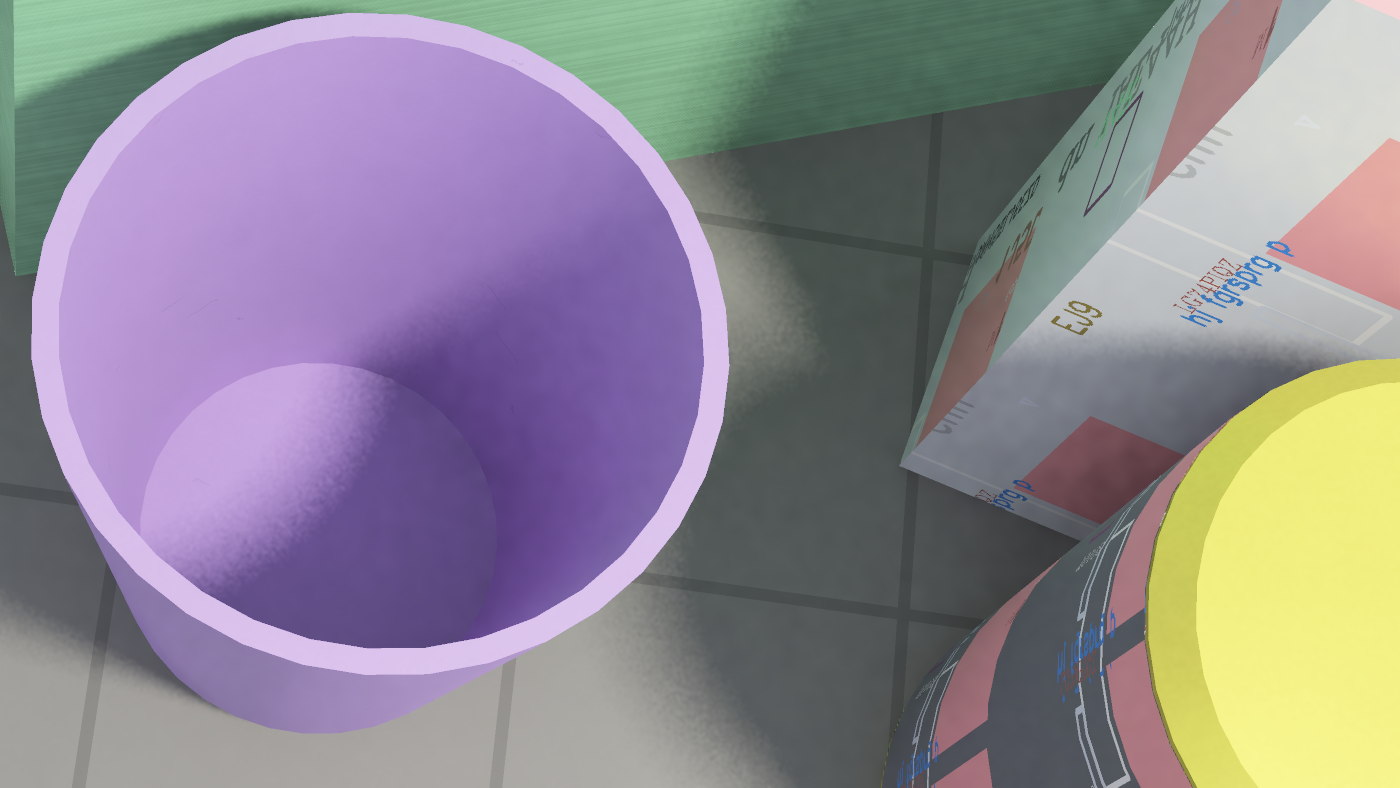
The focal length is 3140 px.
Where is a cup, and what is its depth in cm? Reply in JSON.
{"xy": [374, 362], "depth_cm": 44.7}
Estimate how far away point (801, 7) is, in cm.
42.7
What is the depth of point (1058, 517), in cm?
46.2
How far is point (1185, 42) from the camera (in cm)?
37.8
